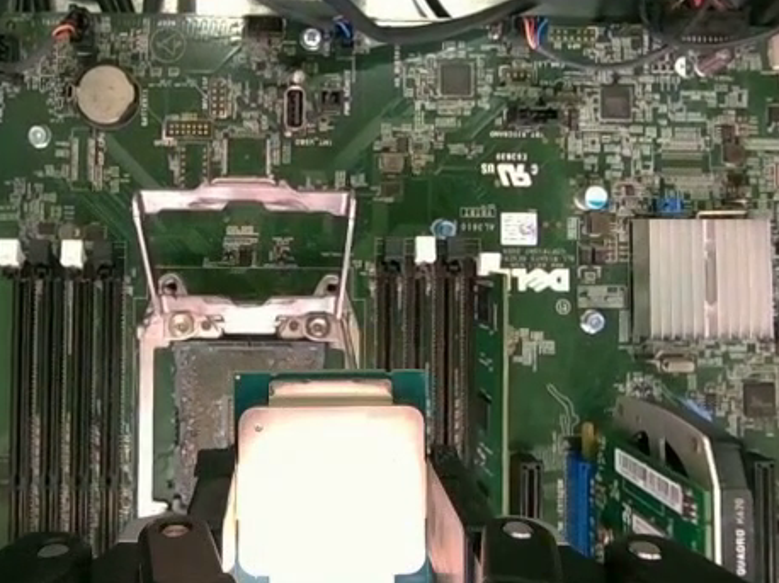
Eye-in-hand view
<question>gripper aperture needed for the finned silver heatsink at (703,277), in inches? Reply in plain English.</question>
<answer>Measured across, the finned silver heatsink at (703,277) comes to 1.8 inches.</answer>
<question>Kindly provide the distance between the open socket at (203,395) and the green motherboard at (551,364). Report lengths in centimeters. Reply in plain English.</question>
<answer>The vector from the open socket at (203,395) to the green motherboard at (551,364) has a length of 12.2 centimeters.</answer>
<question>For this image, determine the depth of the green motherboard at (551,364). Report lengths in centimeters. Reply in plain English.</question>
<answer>The depth of the green motherboard at (551,364) is 23.7 centimeters.</answer>
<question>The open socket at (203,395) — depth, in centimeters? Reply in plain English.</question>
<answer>From the lens, the open socket at (203,395) is about 22.8 centimeters away.</answer>
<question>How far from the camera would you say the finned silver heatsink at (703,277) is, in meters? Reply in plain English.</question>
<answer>The range from the camera to the finned silver heatsink at (703,277) is 0.227 meters.</answer>
